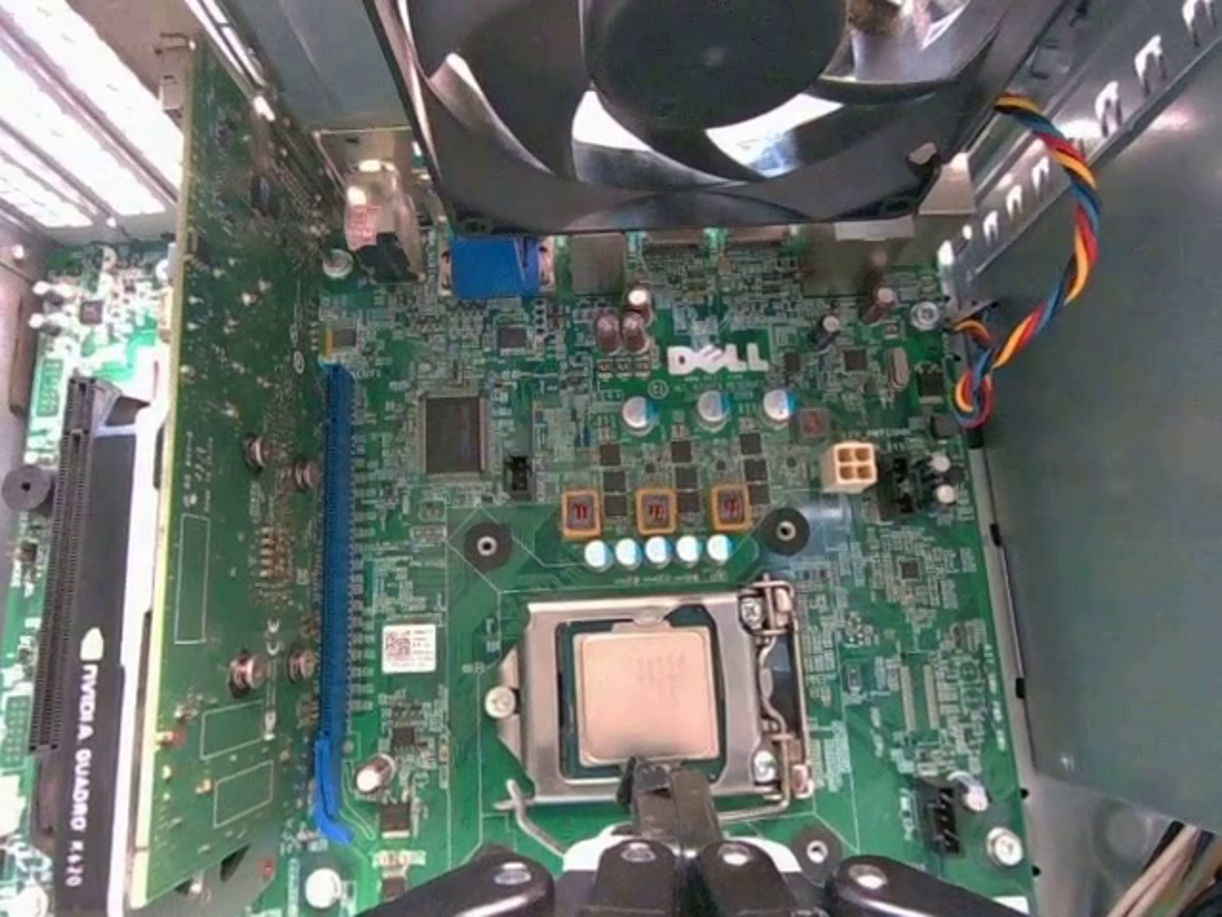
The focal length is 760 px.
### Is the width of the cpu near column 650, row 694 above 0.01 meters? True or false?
true

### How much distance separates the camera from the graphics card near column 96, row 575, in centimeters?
11.7 centimeters

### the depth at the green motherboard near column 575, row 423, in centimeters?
19.6 centimeters

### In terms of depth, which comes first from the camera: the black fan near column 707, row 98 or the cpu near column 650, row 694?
the black fan

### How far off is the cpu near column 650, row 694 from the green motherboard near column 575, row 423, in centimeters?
7.0 centimeters

